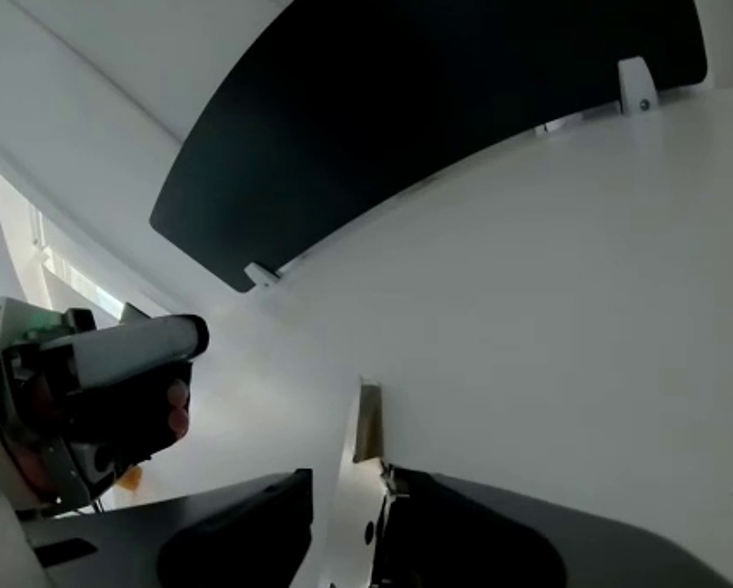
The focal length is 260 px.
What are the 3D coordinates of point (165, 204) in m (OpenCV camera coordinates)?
(-0.340, -0.167, 0.383)

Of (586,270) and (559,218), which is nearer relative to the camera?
(586,270)

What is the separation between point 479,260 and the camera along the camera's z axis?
208 millimetres

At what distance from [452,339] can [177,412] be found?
0.194 meters

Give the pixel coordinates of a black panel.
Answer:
(424,75)

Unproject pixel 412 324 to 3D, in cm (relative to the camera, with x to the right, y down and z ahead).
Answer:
(3.8, 2.4, 21.1)

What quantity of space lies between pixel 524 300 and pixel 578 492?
11.8 cm

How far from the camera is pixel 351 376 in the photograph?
0.713ft

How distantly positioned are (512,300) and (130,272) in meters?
0.971

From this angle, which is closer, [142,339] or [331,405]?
[142,339]

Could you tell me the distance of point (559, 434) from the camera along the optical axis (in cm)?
10.1

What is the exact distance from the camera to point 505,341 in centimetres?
15.2

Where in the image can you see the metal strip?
(346,524)

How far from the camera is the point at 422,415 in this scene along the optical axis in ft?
0.508

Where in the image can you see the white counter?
[631, 298]

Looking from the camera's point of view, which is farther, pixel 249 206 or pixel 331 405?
pixel 249 206

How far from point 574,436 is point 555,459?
0.015m

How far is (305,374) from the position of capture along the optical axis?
0.261 metres

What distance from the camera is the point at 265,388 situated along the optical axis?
29.6 cm

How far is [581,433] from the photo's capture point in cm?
9.5
